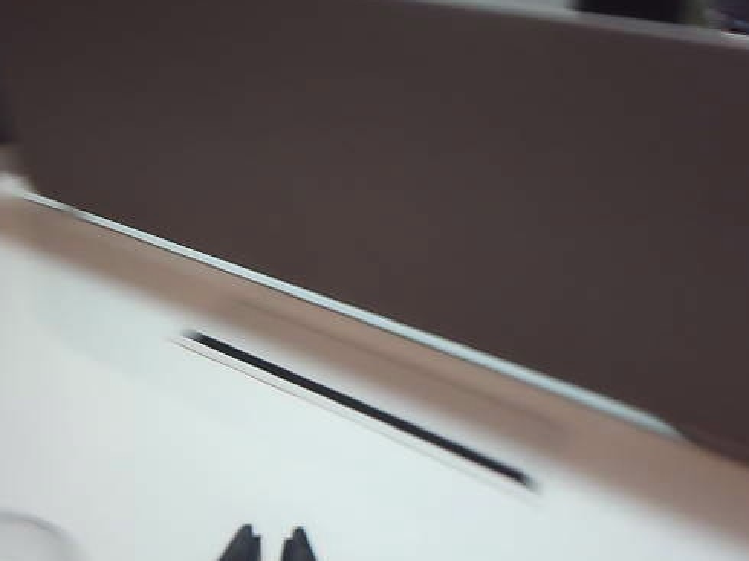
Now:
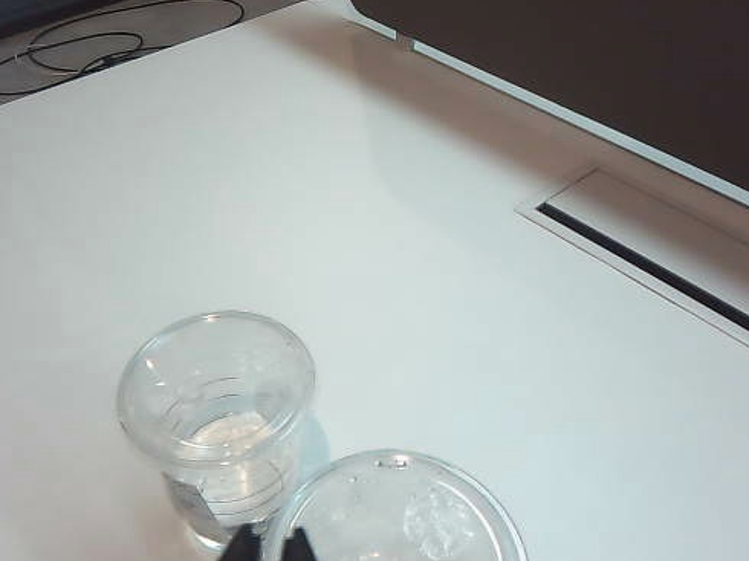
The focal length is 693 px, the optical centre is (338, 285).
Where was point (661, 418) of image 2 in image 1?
[275, 483]
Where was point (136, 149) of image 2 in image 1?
out of view
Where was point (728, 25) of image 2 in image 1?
[302, 184]
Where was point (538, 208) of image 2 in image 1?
[190, 337]
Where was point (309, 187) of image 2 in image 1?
out of view
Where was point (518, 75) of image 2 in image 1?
[173, 234]
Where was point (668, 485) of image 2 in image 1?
[277, 533]
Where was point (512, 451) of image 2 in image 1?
[149, 536]
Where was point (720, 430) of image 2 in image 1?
[320, 483]
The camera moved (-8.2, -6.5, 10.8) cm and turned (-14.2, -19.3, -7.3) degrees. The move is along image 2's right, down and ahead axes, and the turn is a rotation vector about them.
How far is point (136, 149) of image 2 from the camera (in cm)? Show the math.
Match in image 1: out of view, so can't triangulate
Depth: about 72.3 cm
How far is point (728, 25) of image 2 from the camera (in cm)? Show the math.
Match in image 1: (302, 184)
Lens distortion: small
Without the rotation = (302, 184) rotated by (14.2, 19.3, 7.3) degrees = (575, -1)
Shift in x = 575 - 728 = -153 px
Pixels from centre = 575 - 338 = 237 px
Depth = (focal length * move right - pixels from centre * move ahead) / shift = (693 * (-8.2) - 237 * 10.8) / (-153) = (-5682.6 - 2559.6) / (-153) = -8242.2 / (-153) = 53.9 cm
